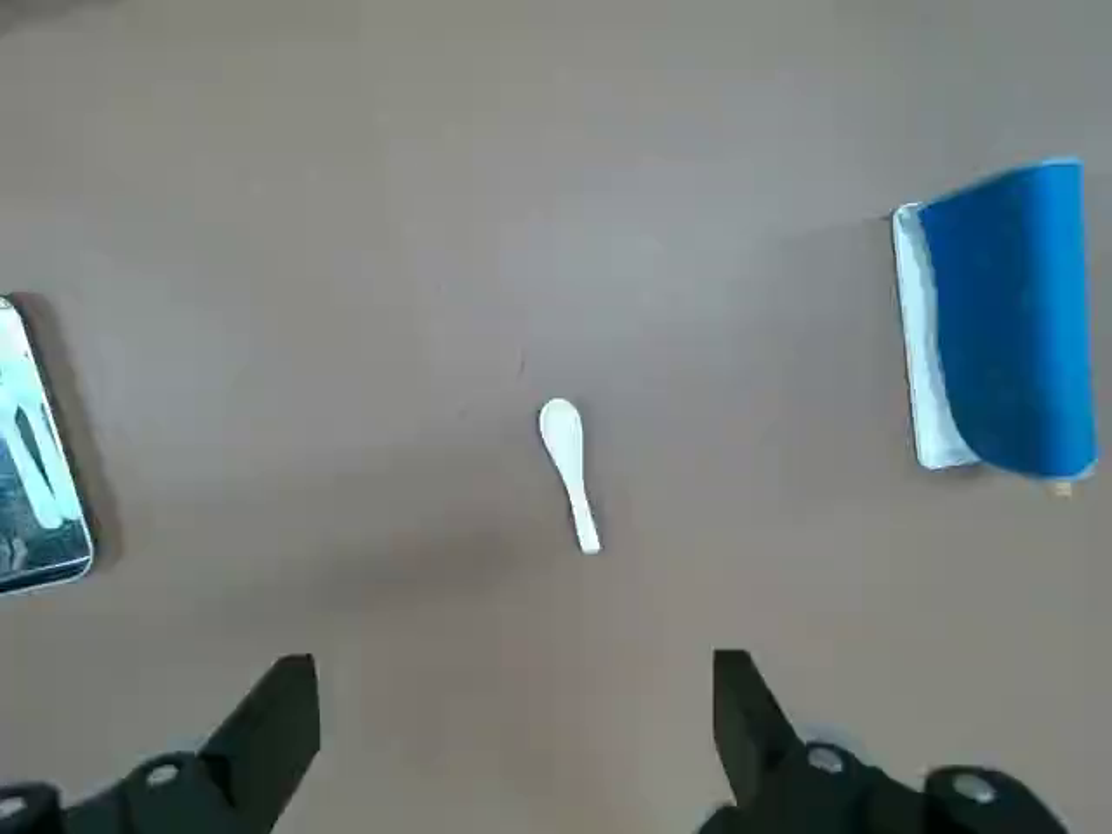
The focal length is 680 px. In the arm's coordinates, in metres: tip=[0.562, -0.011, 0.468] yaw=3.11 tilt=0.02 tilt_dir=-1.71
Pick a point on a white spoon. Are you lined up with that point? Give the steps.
White spoon: pixel (562, 426)
Spot straight below the gripper: (549, 433)
Error right in the image: about 0.011 m
Error up in the image: about 0.005 m
Image right, in the arm's axes = (cos(yaw), sin(yaw)) = (cos(3.11), sin(3.11)) = (-1.000, 0.032)
Image up, in the arm's axes = (-sin(yaw), cos(yaw)) = (-0.032, -1.000)
Move = error right * image right + error up * image up = 0.011 * (-1.000, 0.032) + 0.005 * (-0.032, -1.000) = (-0.011, -0.005) m
Goal = tip + move = (0.562, -0.011) + (-0.011, -0.005) = (0.551, -0.016) m
Distance to move = sqrt((-0.011)^2 + (-0.005)^2) = 0.012 m
Lined up (within 0.02 m)? 0.012 < 0.02, so yes
